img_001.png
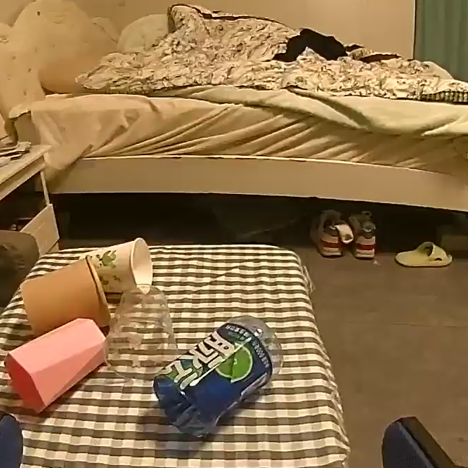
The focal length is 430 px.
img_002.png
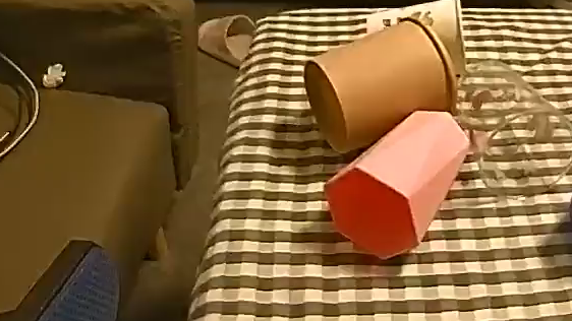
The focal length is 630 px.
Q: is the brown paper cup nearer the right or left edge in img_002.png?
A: Right
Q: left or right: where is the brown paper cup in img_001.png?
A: Left
